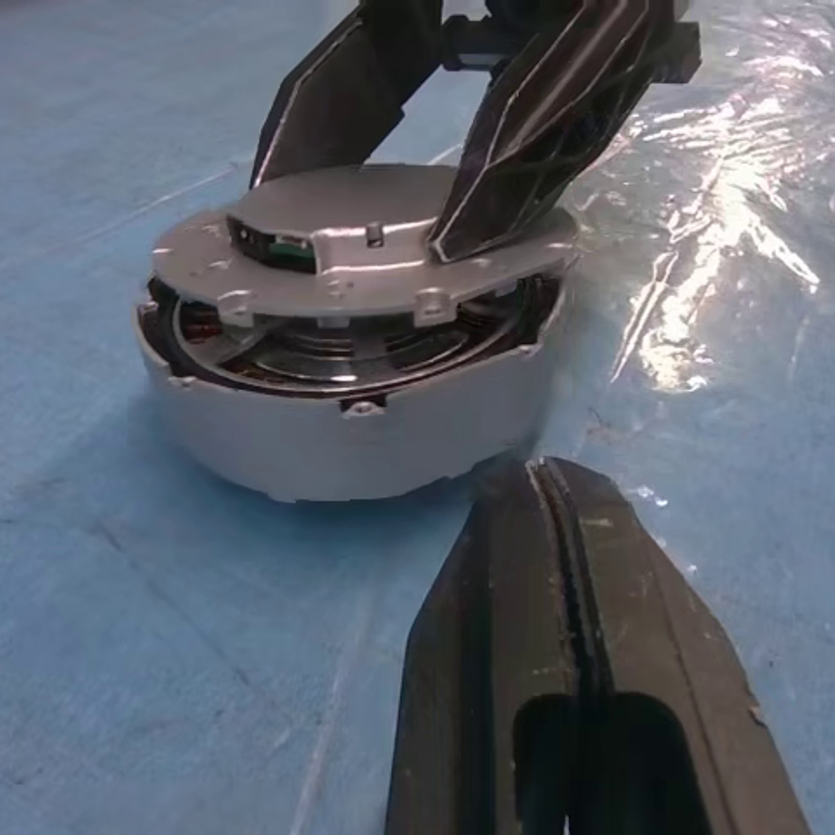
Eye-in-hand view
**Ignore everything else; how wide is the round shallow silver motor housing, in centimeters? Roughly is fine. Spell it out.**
Eight centimetres.

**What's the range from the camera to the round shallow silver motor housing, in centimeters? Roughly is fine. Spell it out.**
Twelve centimetres.

